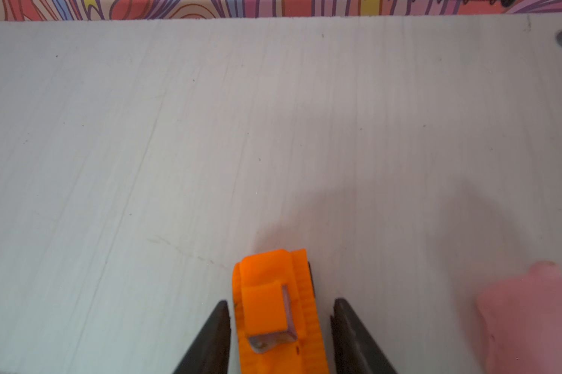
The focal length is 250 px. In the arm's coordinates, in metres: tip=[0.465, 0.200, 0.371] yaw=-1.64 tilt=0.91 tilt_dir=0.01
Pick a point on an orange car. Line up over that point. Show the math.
Orange car: pixel (279, 319)
Spot straight below the gripper: (280, 313)
Offset right in the picture ≈ 0.002 m
Offset up in the picture ≈ 0.000 m
Picture right, in the arm's axes = (cos(yaw), sin(yaw)) = (cos(-1.64), sin(-1.64)) = (-0.069, -0.998)
Picture up, in the arm's axes = (-sin(yaw), cos(yaw)) = (0.998, -0.069)
Move = offset right * picture right + offset up * picture up = 0.002 * (-0.069, -0.998) + 0.000 * (0.998, -0.069) = (0.000, -0.002) m
Target = tip + move = (0.465, 0.200) + (0.000, -0.002) = (0.465, 0.198) m
Distance to move = sqrt(0.000^2 + (-0.002)^2) = 0.002 m
Lined up already (within 0.02 m)? 0.002 < 0.02, so yes
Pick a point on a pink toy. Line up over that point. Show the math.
Pink toy: pixel (556, 328)
Spot straight below the gripper: (280, 313)
Offset right in the picture ≈ 0.078 m
Offset up in the picture ≈ -0.002 m
Picture right, in the arm's axes = (cos(yaw), sin(yaw)) = (cos(-1.64), sin(-1.64)) = (-0.069, -0.998)
Picture up, in the arm's axes = (-sin(yaw), cos(yaw)) = (0.998, -0.069)
Move = offset right * picture right + offset up * picture up = 0.078 * (-0.069, -0.998) + (-0.002) * (0.998, -0.069) = (-0.007, -0.078) m
Target = tip + move = (0.465, 0.200) + (-0.007, -0.078) = (0.458, 0.122) m
Distance to move = sqrt((-0.007)^2 + (-0.078)^2) = 0.078 m
Lined up already (within 0.02 m)? 0.078 >= 0.02, so no
